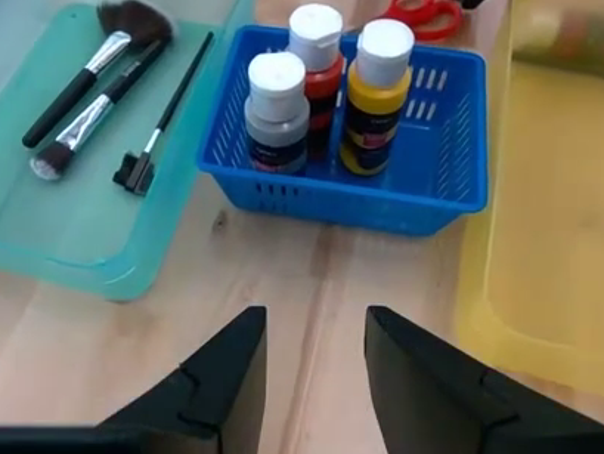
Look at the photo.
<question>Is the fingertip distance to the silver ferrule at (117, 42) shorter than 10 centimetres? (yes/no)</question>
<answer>No.</answer>
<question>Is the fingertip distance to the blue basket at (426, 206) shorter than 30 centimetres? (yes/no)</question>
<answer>Yes.</answer>
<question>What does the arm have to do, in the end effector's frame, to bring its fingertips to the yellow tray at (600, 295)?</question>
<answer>Right by 18.0 centimetres, down by 6.9 centimetres and forward by 15.4 centimetres.</answer>
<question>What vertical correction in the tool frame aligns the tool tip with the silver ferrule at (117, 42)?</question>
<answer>Up by 7.4 centimetres.</answer>
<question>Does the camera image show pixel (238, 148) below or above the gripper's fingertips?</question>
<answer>Above.</answer>
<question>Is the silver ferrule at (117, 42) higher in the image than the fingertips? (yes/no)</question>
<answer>Yes.</answer>
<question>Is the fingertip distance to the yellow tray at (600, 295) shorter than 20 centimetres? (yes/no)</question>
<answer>No.</answer>
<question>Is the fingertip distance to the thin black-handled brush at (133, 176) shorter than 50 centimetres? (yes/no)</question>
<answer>Yes.</answer>
